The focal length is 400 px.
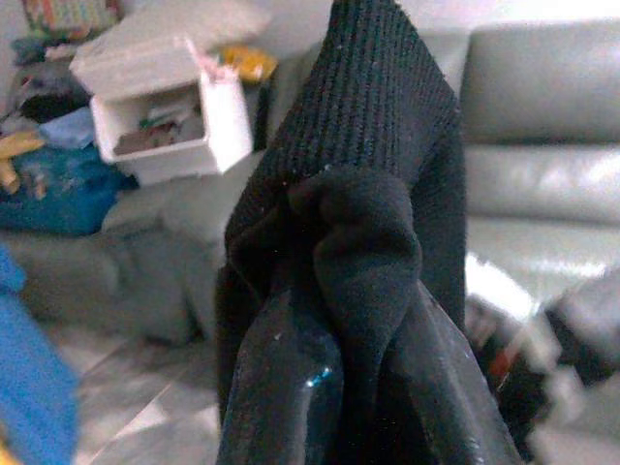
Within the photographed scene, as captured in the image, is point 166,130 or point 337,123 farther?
point 166,130

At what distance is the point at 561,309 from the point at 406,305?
26.5 centimetres

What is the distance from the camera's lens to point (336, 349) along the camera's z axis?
0.059 metres

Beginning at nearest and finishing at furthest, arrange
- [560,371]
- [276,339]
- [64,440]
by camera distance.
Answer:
1. [276,339]
2. [560,371]
3. [64,440]

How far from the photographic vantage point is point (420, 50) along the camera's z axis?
89mm

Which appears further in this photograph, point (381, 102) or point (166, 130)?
point (166, 130)

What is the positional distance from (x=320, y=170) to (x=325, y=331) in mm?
28

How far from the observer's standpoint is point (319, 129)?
0.074m

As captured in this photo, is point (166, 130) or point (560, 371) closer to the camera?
point (560, 371)

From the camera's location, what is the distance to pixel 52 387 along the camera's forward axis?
908 millimetres

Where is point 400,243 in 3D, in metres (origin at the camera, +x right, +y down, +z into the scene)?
(0.013, 0.002, 0.061)

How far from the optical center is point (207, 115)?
1.075 metres

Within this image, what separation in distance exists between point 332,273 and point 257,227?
0.024 m

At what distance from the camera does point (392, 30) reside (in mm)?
82

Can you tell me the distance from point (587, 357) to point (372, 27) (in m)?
0.271

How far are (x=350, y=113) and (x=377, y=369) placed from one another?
45mm

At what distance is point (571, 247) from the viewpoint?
948mm

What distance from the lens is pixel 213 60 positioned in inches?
48.45

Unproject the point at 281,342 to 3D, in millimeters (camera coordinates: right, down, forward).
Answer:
(-5, 17, 59)

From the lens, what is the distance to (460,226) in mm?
123

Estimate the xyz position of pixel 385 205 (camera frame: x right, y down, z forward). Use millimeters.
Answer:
(11, -4, 62)

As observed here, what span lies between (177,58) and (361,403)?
1132 mm

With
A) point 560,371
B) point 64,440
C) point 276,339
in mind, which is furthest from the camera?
point 64,440
